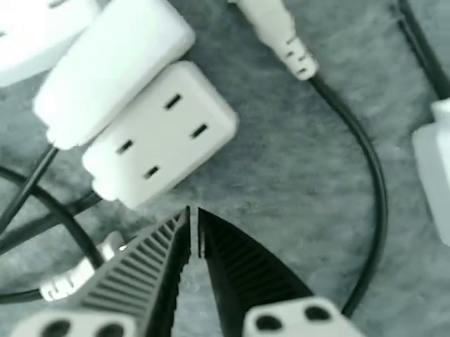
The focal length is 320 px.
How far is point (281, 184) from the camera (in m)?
0.11
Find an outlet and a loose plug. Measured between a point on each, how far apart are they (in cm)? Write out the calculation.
Outlet: at (166, 134), depth ≈ 9.5 cm
Loose plug: at (278, 31), depth ≈ 9.2 cm
Gap across the image ≈ 4.4 cm
Depth gap = 9.5 - 9.2 = 0.3 cm
Distance = √(gap across the image² + depth gap²) = √(4.4² + 0.3²) = 4.4 cm
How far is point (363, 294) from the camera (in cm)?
12.8
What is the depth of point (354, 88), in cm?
9.9
